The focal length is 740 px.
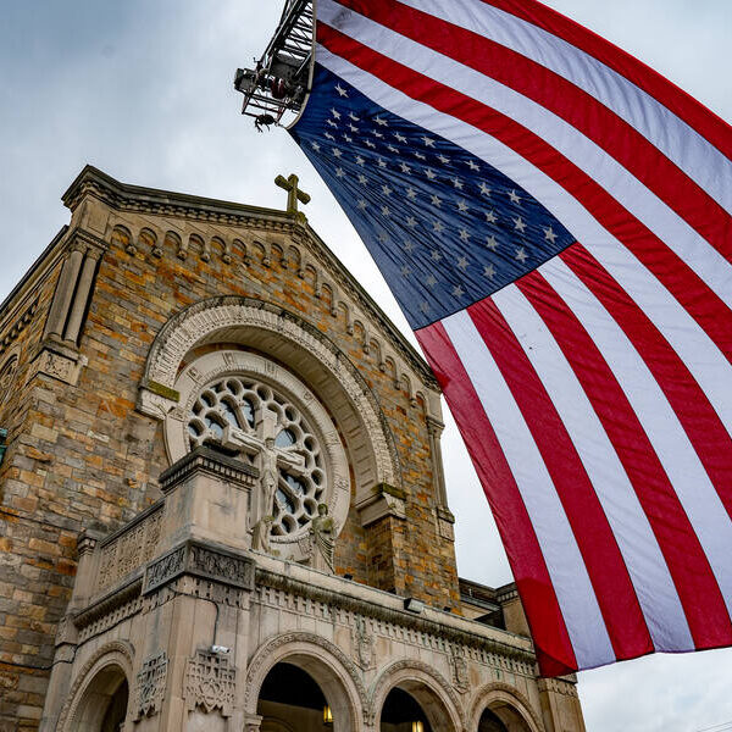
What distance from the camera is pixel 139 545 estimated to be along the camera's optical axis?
361 inches

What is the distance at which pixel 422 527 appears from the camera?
50.1ft

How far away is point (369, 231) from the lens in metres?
9.68

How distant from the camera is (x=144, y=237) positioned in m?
13.9

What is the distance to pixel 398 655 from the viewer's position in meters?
9.77

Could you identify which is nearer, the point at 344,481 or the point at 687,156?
the point at 687,156

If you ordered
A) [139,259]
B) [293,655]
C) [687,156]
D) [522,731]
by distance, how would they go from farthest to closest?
1. [139,259]
2. [522,731]
3. [293,655]
4. [687,156]

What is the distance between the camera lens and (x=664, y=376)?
773 cm

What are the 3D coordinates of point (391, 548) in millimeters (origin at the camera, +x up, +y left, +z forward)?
(-3534, -485, 14336)

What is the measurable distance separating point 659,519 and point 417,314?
3733 mm

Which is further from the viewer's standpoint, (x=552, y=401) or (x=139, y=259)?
(x=139, y=259)

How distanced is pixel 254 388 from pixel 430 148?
24.2 feet

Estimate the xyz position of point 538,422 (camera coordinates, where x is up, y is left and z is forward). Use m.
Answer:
(-0.66, -2.01, 8.61)

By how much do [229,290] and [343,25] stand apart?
6.56 metres

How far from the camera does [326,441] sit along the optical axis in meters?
15.4

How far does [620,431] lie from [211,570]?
4686mm

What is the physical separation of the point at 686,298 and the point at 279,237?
1089 cm

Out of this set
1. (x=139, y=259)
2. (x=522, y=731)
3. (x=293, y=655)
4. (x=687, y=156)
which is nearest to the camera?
(x=687, y=156)

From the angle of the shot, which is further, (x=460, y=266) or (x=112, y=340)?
(x=112, y=340)

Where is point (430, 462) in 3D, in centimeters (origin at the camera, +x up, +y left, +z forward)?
(-218, -144, 1659)

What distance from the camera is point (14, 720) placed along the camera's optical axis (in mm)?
8969

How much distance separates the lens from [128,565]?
9.27m

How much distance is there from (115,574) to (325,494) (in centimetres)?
579
